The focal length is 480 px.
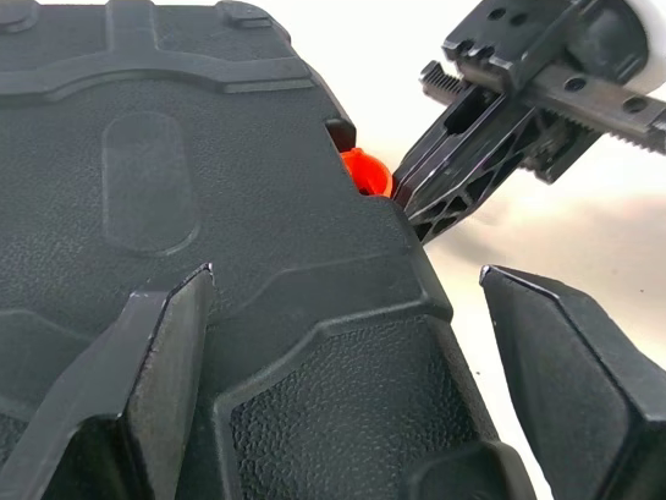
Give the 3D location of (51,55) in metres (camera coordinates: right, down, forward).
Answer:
(-0.096, -0.066, 0.160)

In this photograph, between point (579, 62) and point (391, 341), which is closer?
point (391, 341)

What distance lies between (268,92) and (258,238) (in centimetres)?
6.6

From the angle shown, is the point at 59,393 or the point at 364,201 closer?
the point at 59,393

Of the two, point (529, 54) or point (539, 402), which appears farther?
point (529, 54)

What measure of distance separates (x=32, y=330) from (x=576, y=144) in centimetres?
16.4

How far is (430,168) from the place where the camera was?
0.528 ft

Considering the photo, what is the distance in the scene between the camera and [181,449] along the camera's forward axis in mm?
79

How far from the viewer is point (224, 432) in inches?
3.70

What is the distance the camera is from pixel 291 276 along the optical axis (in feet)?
0.391

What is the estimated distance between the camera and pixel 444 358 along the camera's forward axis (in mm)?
113

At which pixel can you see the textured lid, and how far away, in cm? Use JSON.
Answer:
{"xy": [138, 193], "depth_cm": 12.8}

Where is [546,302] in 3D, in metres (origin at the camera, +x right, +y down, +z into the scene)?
(0.035, 0.009, 0.081)

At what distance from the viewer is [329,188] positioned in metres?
0.141

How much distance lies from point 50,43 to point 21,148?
0.057 meters

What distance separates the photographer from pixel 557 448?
7.6 cm

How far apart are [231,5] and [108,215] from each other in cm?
11.6

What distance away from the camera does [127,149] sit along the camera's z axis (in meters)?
0.137
